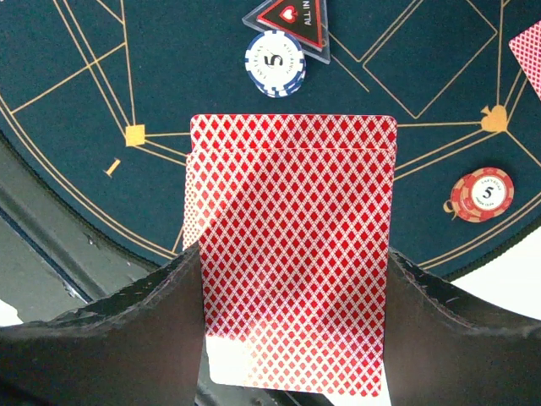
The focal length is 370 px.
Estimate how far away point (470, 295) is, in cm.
8.7
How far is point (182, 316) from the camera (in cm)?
10.3
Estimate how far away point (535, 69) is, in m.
0.279
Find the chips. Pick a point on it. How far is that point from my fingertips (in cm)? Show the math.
Where the fingertips would meet: at (291, 247), depth ≈ 14.9 cm
Chips: at (274, 63), depth ≈ 25.1 cm
Ahead = object depth - fingertip depth = 25.1 - 14.9 = 10.2 cm
Right of the fingertips ≈ -1.2 cm
Down from the fingertips ≈ -11.5 cm
Total distance = √(ahead² + right² + down²) = √(10.2² + (-1.2)² + (-11.5)²) = 15.4 cm
